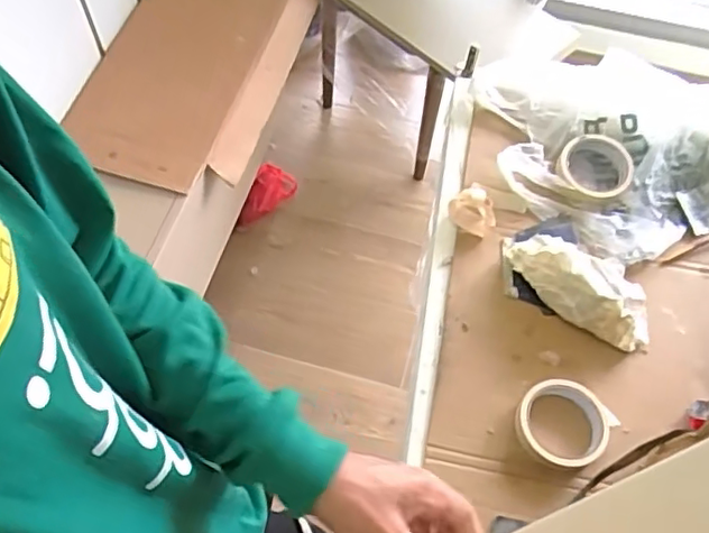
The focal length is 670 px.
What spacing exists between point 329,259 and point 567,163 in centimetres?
88.6

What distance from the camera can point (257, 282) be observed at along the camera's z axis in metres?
1.698

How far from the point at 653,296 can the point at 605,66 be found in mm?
1585

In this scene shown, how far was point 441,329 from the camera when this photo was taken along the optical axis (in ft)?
2.605

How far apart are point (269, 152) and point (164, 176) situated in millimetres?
690

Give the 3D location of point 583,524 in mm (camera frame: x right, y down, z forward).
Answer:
(161, 181, 470)

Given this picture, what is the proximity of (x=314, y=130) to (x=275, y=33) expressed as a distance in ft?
1.574

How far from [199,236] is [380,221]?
65.1cm

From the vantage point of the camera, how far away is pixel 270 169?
5.757 feet

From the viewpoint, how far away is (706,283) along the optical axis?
856mm

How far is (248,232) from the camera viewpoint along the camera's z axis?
172.3 cm

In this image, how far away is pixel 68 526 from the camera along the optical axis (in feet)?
0.995

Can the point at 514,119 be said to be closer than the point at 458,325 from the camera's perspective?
No

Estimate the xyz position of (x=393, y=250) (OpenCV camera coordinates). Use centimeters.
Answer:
(10.0, -4.1, 173.2)

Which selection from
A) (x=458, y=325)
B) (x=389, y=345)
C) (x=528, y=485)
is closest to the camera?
(x=528, y=485)

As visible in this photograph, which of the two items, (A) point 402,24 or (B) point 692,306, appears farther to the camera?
(A) point 402,24

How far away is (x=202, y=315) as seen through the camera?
480mm

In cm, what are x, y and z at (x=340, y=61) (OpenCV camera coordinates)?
(-3.8, -55.4, 180.1)

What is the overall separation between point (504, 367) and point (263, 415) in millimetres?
408

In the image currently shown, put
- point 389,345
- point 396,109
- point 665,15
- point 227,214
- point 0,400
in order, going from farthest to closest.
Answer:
point 665,15, point 396,109, point 389,345, point 227,214, point 0,400

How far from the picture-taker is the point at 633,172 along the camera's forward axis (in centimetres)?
88.7

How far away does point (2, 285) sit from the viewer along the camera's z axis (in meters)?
0.261

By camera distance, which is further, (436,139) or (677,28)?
(677,28)
